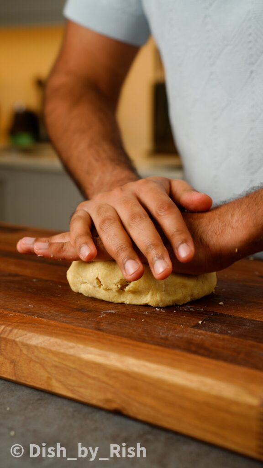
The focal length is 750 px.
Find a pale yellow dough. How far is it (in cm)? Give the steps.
Location: (139, 289)
Endpoints: (68, 279), (211, 290)
Span in the image = √((211 − 68)² + (290 − 279)²) = 143 px
Real span ≈ 14.0 cm
Depth = focal length × real span / span in the image = 750 × 14.0 / 143 = 73.4 cm
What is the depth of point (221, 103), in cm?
87.2
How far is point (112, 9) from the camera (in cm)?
101.0
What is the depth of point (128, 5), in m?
1.007
